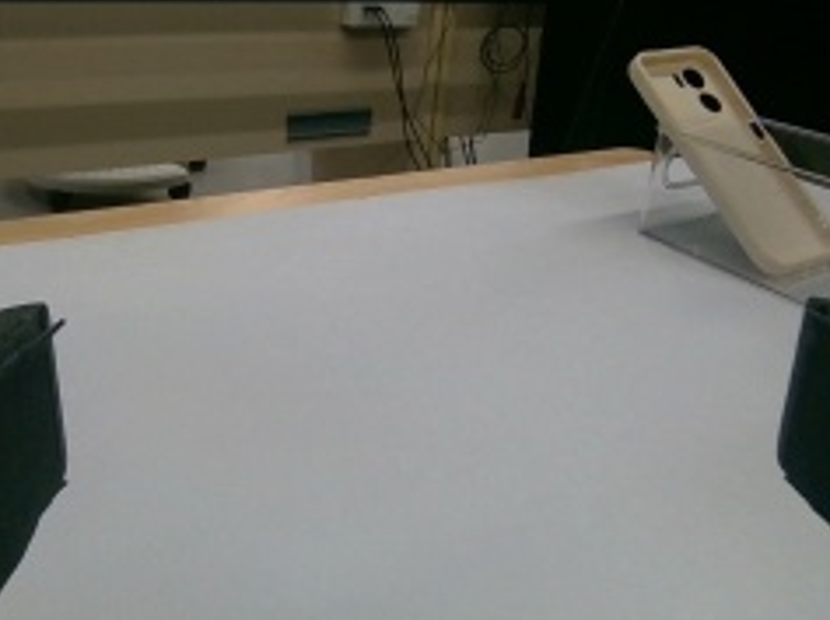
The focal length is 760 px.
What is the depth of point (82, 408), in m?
0.296
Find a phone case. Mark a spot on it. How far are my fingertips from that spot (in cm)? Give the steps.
Where the fingertips would meet: pixel (410, 327), depth ≈ 11.2 cm
Phone case: pixel (698, 103), depth ≈ 50.8 cm
Forward = object depth - fingertip depth = 50.8 - 11.2 = 39.6 cm
Right of the fingertips ≈ 23.2 cm
Down from the fingertips ≈ -12.7 cm
Distance = √(forward² + right² + down²) = √(39.6² + 23.2² + (-12.7)²) = 47.6 cm
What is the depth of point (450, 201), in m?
0.543
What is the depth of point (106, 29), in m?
1.392
